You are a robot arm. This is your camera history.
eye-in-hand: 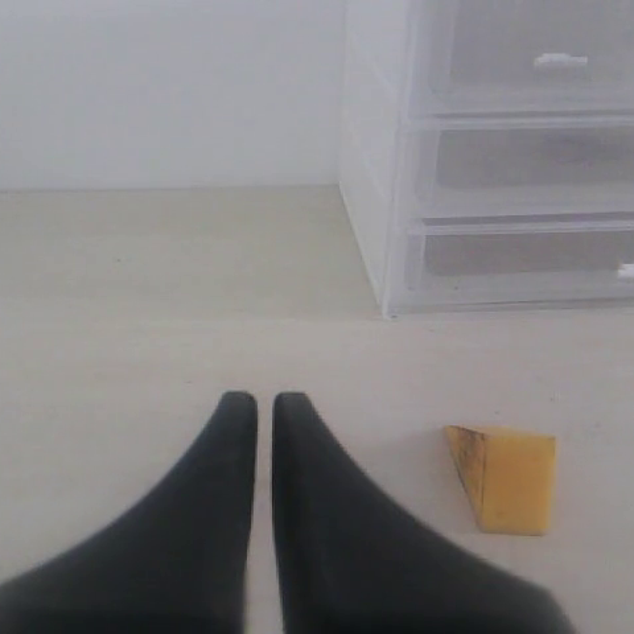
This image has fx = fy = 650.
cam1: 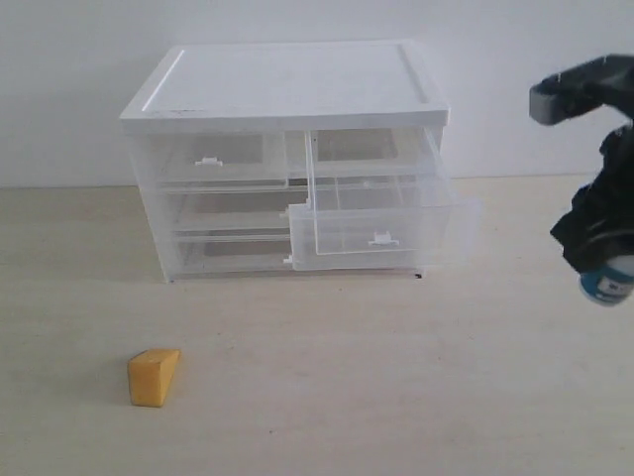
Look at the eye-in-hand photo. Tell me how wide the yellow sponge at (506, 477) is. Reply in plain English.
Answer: The yellow sponge at (506, 477): about 48 mm.
